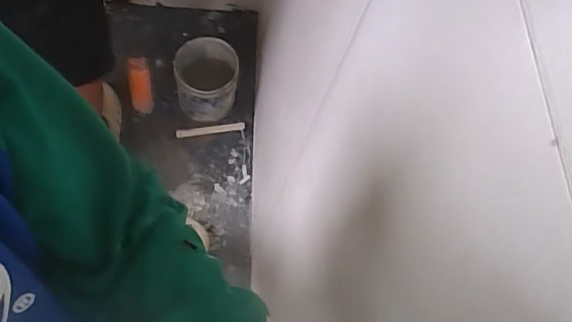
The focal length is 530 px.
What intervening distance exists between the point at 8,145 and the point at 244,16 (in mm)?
1651

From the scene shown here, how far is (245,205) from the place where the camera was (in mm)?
1528

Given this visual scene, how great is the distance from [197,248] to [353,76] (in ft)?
0.865

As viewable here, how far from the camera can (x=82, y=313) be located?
1.020 feet

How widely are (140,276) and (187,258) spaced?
0.031 m

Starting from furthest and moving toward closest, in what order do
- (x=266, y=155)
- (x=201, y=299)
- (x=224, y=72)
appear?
(x=224, y=72) > (x=266, y=155) > (x=201, y=299)

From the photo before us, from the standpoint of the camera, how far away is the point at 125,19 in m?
1.709

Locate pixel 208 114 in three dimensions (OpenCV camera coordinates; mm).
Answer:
(-233, -138, 1549)

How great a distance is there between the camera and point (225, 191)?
1527 millimetres

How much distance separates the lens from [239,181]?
5.040 ft

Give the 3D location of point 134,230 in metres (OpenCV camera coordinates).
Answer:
(-0.091, 0.042, 0.311)

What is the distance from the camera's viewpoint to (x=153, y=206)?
0.325 m

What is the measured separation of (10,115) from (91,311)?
14.8 cm

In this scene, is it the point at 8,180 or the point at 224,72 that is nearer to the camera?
the point at 8,180

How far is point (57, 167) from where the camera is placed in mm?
254

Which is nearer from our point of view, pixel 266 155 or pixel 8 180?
pixel 8 180

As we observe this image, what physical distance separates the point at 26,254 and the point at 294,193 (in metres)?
0.540

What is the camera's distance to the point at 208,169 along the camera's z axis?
1.546 m

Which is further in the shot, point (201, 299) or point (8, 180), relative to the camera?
point (201, 299)

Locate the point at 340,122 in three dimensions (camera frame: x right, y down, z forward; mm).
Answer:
(55, -41, 557)

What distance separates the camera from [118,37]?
1728 mm

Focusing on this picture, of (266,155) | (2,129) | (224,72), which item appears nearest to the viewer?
(2,129)

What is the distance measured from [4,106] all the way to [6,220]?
5.0 centimetres
